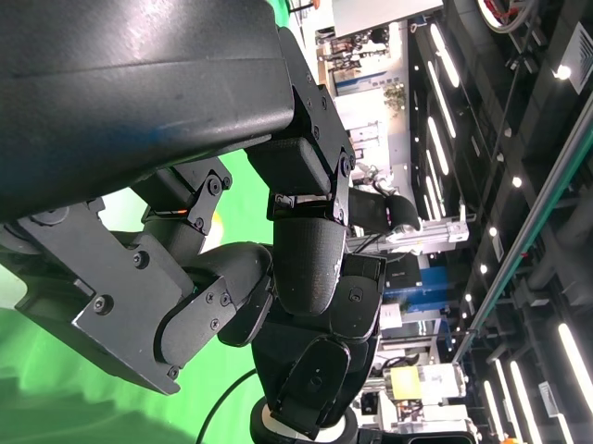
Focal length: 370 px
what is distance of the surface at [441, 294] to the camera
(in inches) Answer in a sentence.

From the lens, the surface at [441, 294] is about 223.5 in away.

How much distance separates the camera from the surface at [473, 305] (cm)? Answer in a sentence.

The distance from the camera to the surface at [473, 305] is 557.2 cm.

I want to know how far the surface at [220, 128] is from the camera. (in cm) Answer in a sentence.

The surface at [220, 128] lies at roughly 6.7 cm from the camera.

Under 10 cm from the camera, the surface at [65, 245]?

Yes.

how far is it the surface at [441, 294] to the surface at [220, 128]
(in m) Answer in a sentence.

In the real scene, the surface at [441, 294] and the surface at [220, 128] are separated by 6.131 m, point to point.

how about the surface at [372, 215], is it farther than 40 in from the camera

Yes.

